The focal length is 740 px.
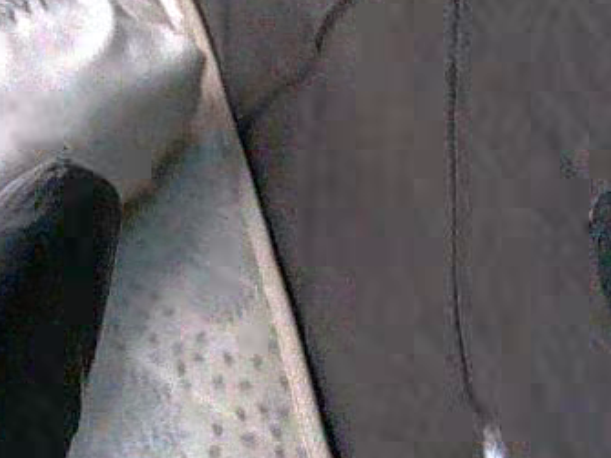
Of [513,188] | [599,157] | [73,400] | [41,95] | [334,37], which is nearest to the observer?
[73,400]

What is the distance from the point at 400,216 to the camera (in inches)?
14.06

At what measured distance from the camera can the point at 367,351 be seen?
16.44 inches

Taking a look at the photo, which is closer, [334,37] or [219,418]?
[334,37]

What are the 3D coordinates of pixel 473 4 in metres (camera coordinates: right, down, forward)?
(0.062, -0.083, 0.273)

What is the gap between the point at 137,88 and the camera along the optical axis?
52.1cm

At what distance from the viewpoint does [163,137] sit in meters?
0.561

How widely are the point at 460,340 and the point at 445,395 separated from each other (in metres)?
0.032

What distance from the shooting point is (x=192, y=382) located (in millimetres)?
497

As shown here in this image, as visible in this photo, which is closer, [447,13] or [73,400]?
[73,400]

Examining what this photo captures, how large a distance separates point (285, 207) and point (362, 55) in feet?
0.638

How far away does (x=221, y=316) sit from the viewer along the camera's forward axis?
21.09 inches

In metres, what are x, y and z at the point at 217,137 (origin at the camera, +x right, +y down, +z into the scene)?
(-0.079, -0.083, 0.671)

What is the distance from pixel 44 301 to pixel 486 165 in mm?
225

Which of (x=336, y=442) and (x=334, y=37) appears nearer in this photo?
(x=334, y=37)

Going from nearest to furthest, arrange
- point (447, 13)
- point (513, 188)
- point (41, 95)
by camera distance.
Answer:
point (513, 188)
point (447, 13)
point (41, 95)

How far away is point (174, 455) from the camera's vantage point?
0.461 meters

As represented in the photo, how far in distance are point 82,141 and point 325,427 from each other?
239 millimetres

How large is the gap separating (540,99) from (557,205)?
0.035m

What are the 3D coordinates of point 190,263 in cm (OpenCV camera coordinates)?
(-8.7, 2.6, 56.6)

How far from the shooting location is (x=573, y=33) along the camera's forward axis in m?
0.220

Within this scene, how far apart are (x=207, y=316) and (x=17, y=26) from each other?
239mm

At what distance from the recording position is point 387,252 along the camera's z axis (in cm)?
37.7
